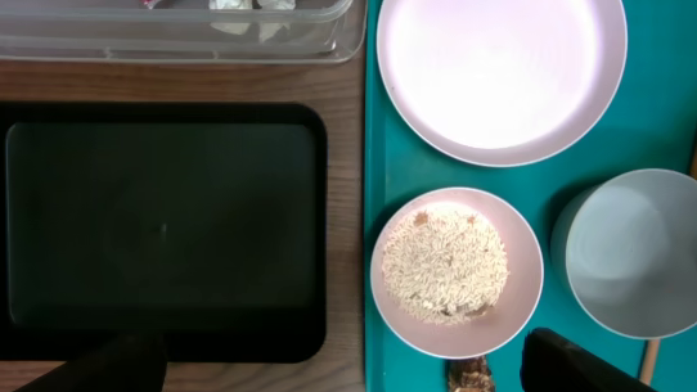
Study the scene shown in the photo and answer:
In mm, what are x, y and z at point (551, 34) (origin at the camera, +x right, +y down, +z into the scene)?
(157, -126, 324)

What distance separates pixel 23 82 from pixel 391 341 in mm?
359

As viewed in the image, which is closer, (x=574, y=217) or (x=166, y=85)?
(x=574, y=217)

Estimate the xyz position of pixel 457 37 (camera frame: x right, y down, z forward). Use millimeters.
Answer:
(84, -123, 324)

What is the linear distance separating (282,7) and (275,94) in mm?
64

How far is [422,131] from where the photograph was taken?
0.32 meters

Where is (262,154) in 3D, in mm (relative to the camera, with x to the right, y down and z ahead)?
(-68, -32, 331)

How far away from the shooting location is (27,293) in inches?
13.05

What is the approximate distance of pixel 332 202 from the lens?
0.34 m

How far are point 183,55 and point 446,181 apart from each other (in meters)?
0.23

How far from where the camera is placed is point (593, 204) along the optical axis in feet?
1.07

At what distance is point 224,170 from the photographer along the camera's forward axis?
33.1cm

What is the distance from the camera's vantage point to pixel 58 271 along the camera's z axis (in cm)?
33.1

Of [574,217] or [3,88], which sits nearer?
[574,217]

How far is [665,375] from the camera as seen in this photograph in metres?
0.34

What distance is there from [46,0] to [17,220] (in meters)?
0.18

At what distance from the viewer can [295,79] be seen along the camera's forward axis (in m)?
0.33

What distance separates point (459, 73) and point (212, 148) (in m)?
0.20

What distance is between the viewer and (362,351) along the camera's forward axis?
34.0 centimetres

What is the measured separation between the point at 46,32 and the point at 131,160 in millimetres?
102
